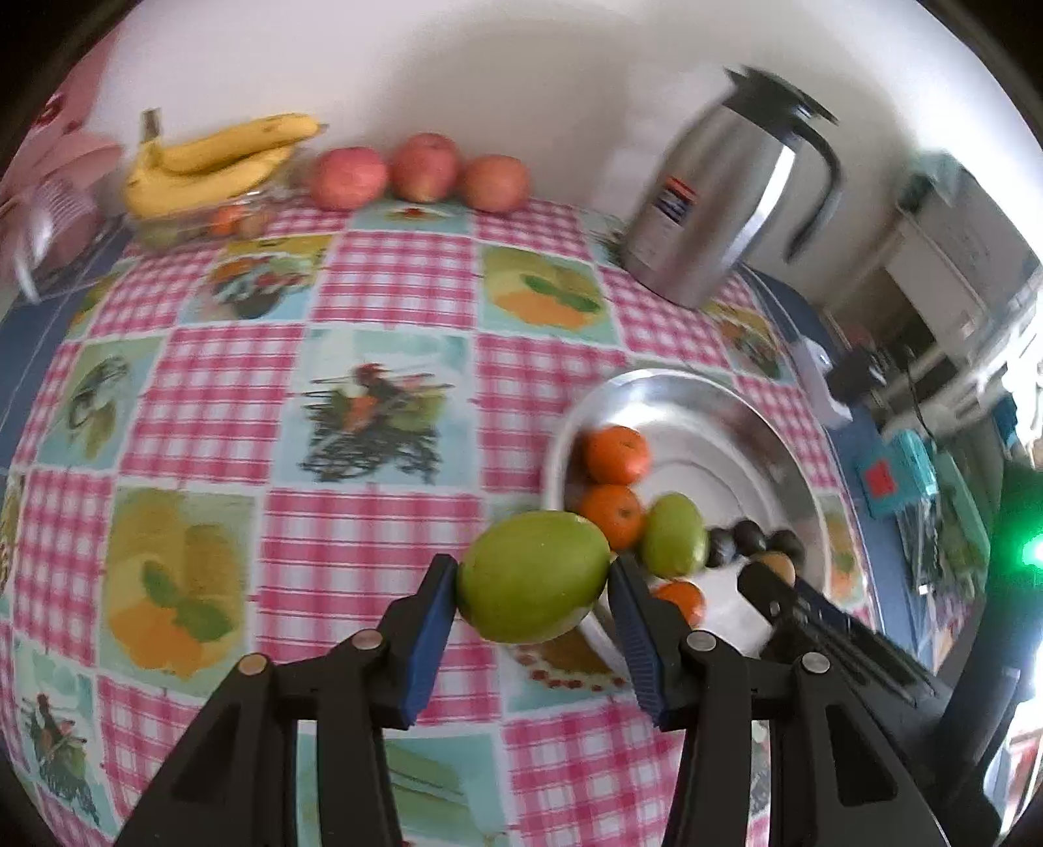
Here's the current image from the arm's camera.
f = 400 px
Want the metal dish seen at (715, 451) farther from the image centre? Push it from which side, left or right? Answer in JSON.
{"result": "left"}
On which side should I place a label so it stays clear of the metal dish seen at (715, 451), right or left? Answer in JSON.
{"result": "left"}
